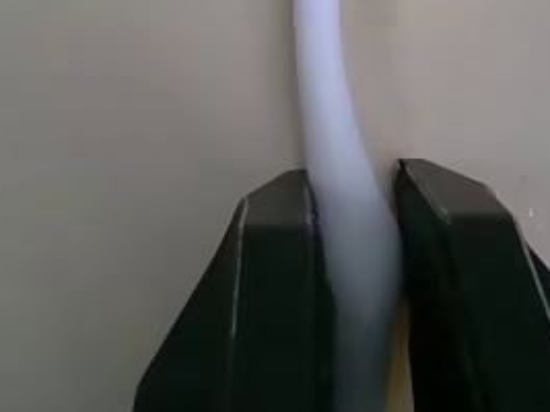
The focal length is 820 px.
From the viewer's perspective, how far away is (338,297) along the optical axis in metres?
0.083

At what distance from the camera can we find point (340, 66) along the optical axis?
0.094 m

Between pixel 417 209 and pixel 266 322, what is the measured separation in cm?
2.1

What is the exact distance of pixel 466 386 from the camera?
63mm

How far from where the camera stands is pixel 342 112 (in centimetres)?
9.2

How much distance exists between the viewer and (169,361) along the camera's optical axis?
0.066 meters

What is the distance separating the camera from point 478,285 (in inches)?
2.64

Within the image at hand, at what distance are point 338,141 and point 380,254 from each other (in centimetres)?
1.4

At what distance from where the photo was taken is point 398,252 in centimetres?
8.5

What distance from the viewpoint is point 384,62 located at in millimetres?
108

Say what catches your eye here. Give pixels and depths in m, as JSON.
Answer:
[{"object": "toothbrush", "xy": [328, 104], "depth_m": 0.091}]

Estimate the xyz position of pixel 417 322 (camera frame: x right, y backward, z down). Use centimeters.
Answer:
(1.3, -7.6, 1.1)

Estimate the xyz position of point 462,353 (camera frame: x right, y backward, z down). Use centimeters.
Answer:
(1.5, -6.4, 1.1)
